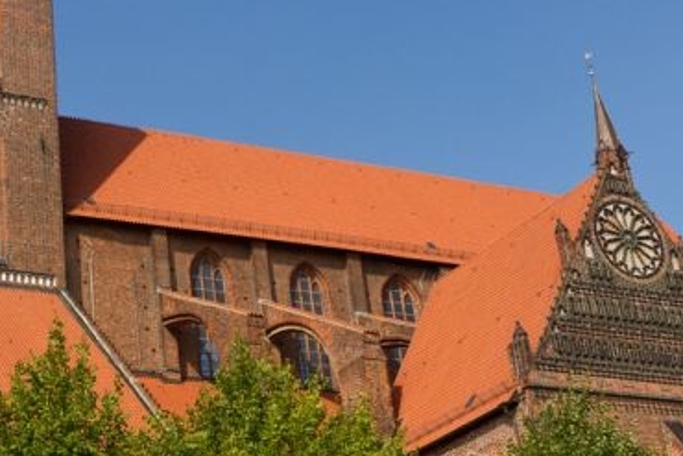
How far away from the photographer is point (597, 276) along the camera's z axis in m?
34.8

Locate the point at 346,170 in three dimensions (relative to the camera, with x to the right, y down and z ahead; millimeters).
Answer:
(117, -1476, 44298)

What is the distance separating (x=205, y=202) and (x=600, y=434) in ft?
47.0

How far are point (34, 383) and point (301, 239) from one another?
1665 centimetres

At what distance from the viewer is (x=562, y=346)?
33.5 m

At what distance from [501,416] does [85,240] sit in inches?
387

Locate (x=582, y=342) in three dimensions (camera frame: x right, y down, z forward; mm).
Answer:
(4660, 2215, 33733)

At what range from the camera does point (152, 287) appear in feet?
121

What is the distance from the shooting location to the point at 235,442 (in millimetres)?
23889

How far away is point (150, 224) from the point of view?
37412 millimetres

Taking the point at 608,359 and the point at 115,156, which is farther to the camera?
the point at 115,156

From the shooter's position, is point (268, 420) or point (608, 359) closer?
point (268, 420)

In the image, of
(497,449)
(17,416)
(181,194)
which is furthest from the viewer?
(181,194)

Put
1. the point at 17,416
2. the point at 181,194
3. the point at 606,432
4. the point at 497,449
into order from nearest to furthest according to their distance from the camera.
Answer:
the point at 17,416 → the point at 606,432 → the point at 497,449 → the point at 181,194

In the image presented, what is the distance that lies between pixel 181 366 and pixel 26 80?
23.5 feet

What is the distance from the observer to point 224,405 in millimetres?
25366

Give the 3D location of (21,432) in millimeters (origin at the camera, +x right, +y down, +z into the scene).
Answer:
(-4231, 2713, 22541)

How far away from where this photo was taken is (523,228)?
38991 millimetres

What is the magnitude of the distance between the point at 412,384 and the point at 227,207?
20.0 ft

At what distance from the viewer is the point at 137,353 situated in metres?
35.4

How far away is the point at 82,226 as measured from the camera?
36850 mm

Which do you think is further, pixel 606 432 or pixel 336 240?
pixel 336 240

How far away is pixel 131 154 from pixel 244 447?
1774cm
